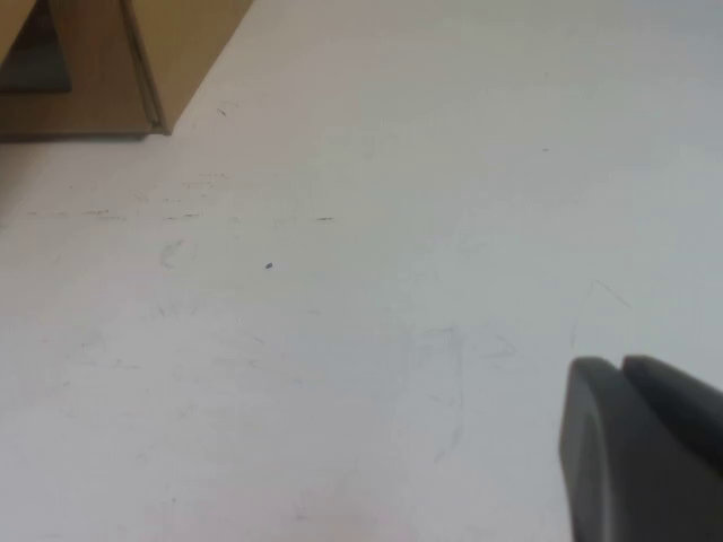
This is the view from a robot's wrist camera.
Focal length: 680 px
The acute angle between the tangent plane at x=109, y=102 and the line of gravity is 1 degree.
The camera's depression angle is 40 degrees.
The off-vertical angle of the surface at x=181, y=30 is 1 degree.
